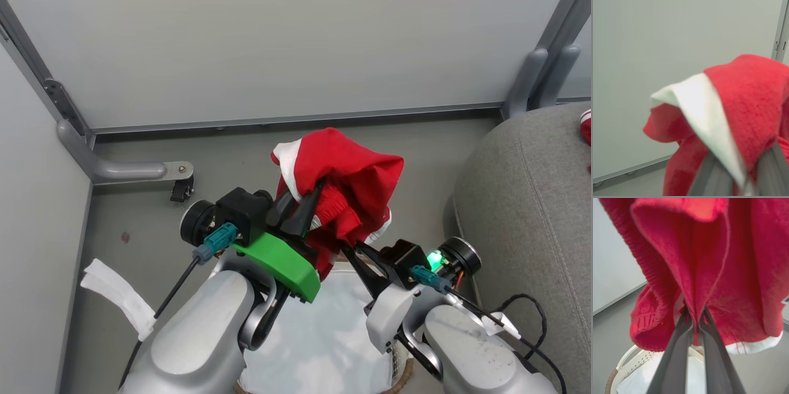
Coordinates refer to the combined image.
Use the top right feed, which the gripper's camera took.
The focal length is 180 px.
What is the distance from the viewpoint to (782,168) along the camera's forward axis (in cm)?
5.7

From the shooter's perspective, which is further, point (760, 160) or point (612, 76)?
point (612, 76)

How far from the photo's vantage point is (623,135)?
1.999ft

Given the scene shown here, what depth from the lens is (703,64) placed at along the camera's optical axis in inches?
23.23

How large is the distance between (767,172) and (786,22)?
2.428 feet

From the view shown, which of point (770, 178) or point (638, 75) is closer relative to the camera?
point (770, 178)

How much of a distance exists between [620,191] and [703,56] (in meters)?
0.530

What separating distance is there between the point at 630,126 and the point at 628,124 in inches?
0.41

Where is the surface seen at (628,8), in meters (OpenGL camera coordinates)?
(-0.142, 0.208, -0.454)

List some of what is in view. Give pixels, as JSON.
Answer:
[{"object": "red garment", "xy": [761, 103]}]

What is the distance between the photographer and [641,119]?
604 mm

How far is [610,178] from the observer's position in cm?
72.0

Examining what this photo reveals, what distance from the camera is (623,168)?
0.668m

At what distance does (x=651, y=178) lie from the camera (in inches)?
28.02

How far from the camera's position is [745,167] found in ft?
0.213

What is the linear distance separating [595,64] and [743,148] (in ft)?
1.640

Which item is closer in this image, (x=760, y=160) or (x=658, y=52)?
(x=760, y=160)

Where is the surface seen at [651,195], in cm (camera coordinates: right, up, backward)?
(-12.9, -32.8, -65.2)
